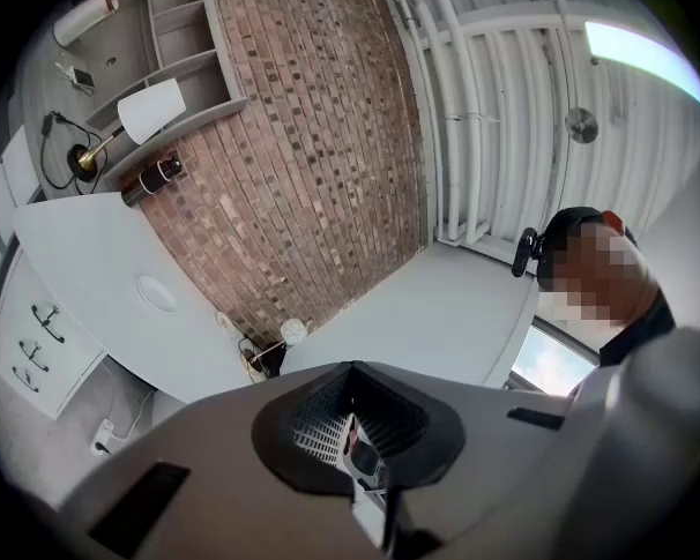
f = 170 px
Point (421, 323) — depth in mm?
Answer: 1169 millimetres from the camera.
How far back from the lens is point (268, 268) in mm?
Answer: About 874 millimetres from the camera.
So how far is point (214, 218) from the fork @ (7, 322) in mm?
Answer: I can't answer that: there isn't a fork in the photo.
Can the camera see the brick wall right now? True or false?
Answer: true
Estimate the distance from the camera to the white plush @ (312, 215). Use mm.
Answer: I don't see any white plush in this image.
